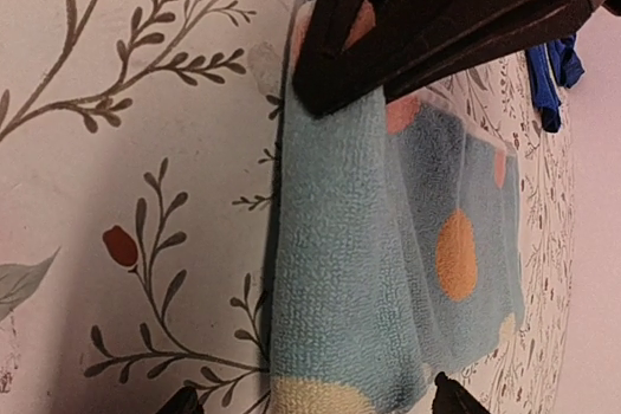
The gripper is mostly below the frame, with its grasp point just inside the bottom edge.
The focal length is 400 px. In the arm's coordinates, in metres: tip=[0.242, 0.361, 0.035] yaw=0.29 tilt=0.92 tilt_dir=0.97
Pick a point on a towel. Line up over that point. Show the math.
Towel: at (398, 289)
Where the gripper would land: (310, 400)
Gap right in the picture ≈ 0.030 m
Gap up in the picture ≈ 0.027 m
Picture right, in the arm's axes = (cos(yaw), sin(yaw)) = (cos(0.29), sin(0.29)) = (0.958, 0.286)
Picture up, in the arm's axes = (-sin(yaw), cos(yaw)) = (-0.286, 0.958)
Move = gap right × picture right + gap up × picture up = 0.030 × (0.958, 0.286) + 0.027 × (-0.286, 0.958) = (0.021, 0.034) m
Target = tip + move = (0.242, 0.361) + (0.021, 0.034) = (0.263, 0.395) m
Length of the move = √(0.021² + 0.034²) = 0.040 m
Already lined up (within 0.02 m)? 0.040 ≥ 0.02, so no
